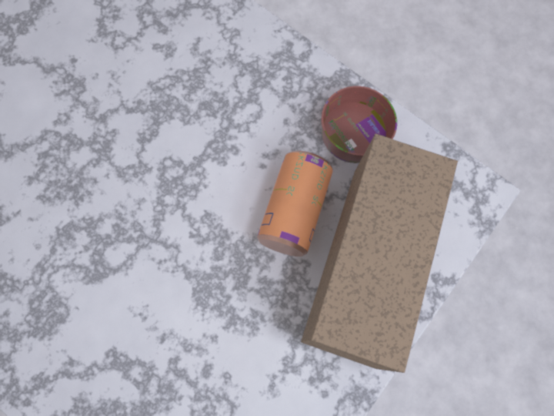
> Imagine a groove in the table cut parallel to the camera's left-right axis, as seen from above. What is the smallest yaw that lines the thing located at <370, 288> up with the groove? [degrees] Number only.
71
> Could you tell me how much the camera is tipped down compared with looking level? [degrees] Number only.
74
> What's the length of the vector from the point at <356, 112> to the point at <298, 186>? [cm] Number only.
17.0
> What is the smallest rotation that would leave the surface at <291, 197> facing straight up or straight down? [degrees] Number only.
12
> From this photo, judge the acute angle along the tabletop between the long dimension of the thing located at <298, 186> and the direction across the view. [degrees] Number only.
72
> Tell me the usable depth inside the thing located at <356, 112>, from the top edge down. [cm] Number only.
3.4
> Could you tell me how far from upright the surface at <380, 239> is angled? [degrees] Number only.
90
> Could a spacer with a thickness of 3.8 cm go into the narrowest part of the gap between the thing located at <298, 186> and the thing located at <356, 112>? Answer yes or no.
no
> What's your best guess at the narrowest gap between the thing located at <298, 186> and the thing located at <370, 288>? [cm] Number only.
2.8
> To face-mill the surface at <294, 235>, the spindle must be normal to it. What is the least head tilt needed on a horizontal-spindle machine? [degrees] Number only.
71
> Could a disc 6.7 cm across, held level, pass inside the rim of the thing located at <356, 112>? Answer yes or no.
yes
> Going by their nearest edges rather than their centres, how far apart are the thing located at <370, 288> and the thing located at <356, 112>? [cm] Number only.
0.7
